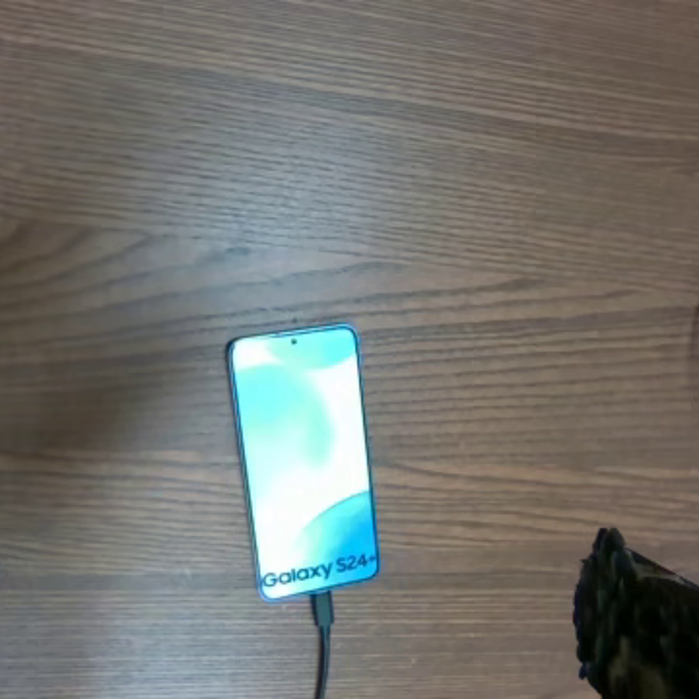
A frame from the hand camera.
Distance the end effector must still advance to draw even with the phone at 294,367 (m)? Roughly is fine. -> 0.25 m
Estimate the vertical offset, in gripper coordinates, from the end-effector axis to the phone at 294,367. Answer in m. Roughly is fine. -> down: 0.10 m
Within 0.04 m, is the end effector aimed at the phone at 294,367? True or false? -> false
